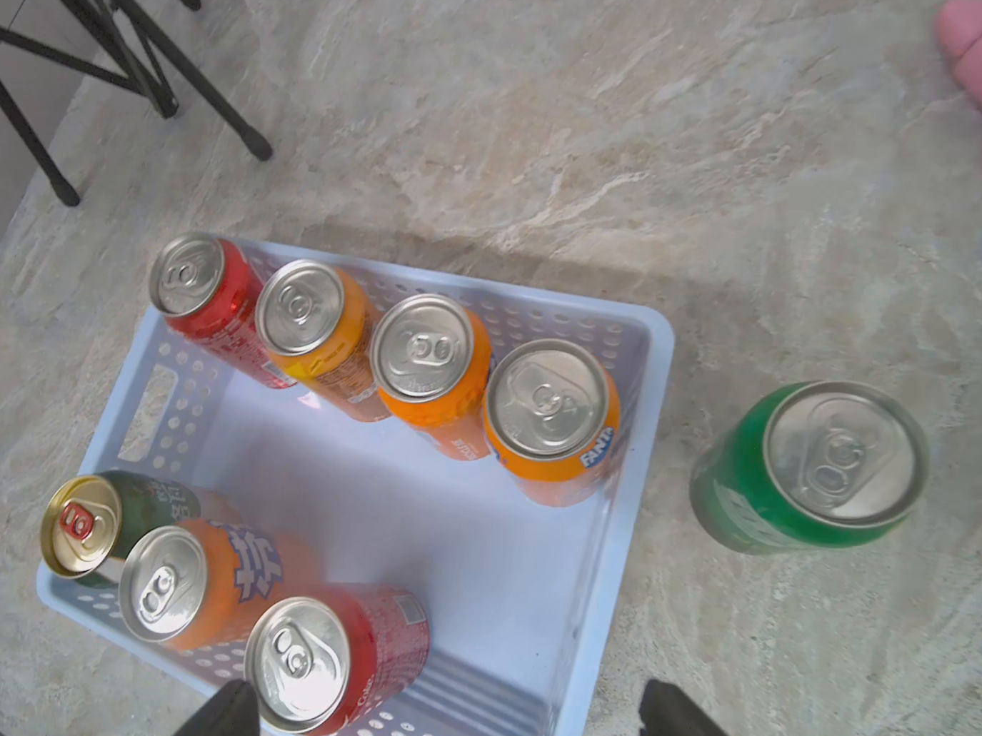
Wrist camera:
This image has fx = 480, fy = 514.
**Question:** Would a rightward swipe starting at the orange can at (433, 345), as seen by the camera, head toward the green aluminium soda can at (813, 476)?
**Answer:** yes

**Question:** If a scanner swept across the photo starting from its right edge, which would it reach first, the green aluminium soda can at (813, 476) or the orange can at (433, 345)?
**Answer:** the green aluminium soda can

